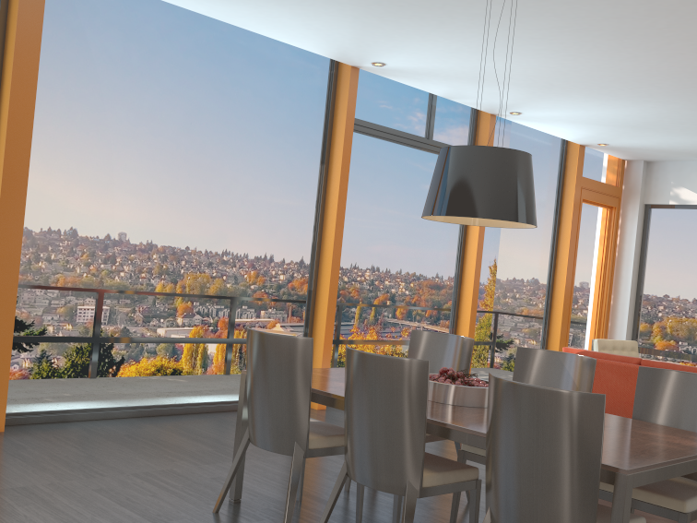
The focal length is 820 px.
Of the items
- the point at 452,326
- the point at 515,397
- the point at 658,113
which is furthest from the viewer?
the point at 452,326

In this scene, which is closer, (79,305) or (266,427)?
(266,427)

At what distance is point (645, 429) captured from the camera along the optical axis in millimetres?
3810

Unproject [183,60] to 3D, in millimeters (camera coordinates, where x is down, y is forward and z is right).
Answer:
(-1583, 6396, -1297)

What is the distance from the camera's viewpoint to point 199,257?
21.7 feet

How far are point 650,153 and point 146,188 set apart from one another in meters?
7.05

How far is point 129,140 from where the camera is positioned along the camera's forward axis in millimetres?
6094

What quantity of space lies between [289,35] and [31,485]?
405cm

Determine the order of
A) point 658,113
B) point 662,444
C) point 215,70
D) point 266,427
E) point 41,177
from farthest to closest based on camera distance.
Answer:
point 658,113, point 215,70, point 41,177, point 266,427, point 662,444

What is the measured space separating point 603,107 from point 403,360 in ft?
18.8

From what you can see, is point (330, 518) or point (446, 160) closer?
point (446, 160)

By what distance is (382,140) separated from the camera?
8.12 meters

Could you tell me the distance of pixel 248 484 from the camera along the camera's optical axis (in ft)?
15.5

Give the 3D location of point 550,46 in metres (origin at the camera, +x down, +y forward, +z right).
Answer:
(-1.64, 6.35, 1.54)

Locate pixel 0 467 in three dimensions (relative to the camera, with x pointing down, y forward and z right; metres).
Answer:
(1.16, 4.51, -1.97)

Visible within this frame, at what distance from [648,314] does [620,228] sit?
123 centimetres

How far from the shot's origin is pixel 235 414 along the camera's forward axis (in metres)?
6.79

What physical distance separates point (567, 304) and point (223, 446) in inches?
243

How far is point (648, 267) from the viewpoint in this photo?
445 inches

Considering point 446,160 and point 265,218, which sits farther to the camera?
point 265,218

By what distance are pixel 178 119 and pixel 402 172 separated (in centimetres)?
274

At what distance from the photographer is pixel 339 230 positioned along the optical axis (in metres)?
7.49

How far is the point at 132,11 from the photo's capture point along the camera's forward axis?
604 cm
